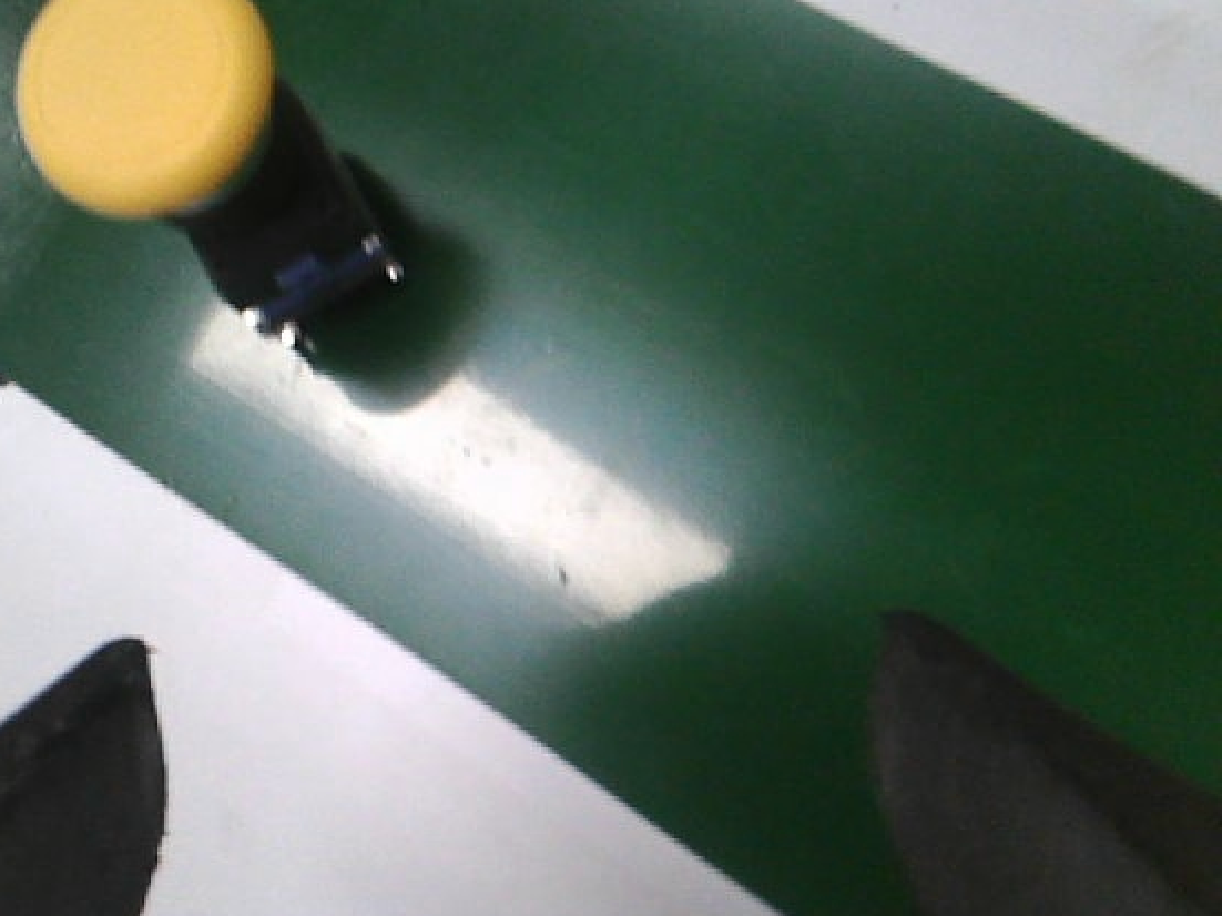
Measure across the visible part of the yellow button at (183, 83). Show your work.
Actual span ~ 3.2 cm
Edges: (18, 83), (273, 83)
Span in pixels = 273 - 18 = 255 px
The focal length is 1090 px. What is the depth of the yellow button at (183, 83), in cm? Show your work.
Depth = focal length * actual span / span in pixels = 1090 * 3.2 / 255 = 13.7 cm
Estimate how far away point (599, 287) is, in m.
0.216
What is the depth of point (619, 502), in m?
0.209
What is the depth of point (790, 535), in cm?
20.3
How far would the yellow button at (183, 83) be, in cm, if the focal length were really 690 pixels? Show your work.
Depth = focal length * actual span / span in pixels = 690 * 3.2 / 255 = 8.7 cm
